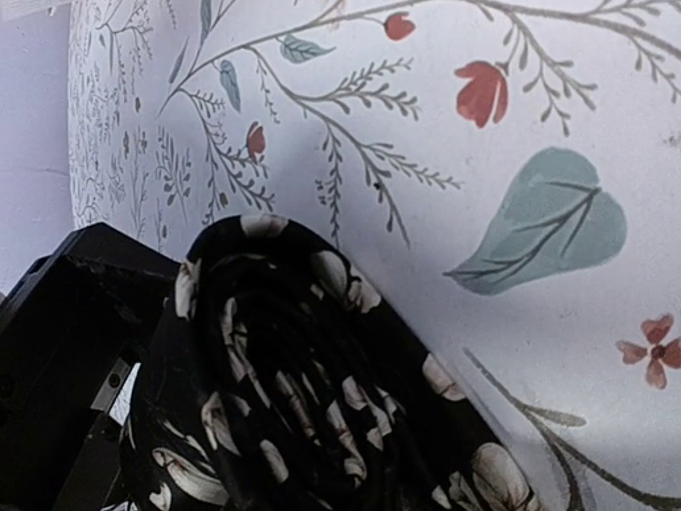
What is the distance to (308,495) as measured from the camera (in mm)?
72

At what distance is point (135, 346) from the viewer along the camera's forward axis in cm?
16.2

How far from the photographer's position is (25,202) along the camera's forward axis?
1.878 ft

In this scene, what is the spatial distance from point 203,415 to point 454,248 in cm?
5.4

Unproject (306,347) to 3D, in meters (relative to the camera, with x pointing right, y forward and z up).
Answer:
(-0.007, 0.092, -0.019)

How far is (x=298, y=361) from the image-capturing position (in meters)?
0.091

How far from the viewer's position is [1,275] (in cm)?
56.4

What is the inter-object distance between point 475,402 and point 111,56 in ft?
1.084

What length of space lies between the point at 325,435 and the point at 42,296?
0.106 metres

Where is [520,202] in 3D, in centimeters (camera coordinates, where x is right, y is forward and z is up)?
(2.9, 6.9, 0.9)

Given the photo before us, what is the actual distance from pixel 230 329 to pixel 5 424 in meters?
0.096

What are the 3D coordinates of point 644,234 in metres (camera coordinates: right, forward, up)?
(0.042, 0.053, 0.003)

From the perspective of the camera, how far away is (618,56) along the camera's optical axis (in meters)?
0.052

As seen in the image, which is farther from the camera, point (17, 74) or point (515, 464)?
point (17, 74)

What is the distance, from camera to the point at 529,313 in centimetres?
7.0

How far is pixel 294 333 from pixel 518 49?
69mm

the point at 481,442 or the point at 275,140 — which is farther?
the point at 275,140

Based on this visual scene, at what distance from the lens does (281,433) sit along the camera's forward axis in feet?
0.255

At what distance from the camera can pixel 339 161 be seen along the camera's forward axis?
0.102 meters

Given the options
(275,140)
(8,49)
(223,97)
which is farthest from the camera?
(8,49)

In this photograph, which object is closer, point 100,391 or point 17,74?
point 100,391

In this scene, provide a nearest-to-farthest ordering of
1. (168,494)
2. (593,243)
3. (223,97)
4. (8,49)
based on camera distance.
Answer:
(593,243) < (168,494) < (223,97) < (8,49)

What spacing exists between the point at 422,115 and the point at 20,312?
130 millimetres
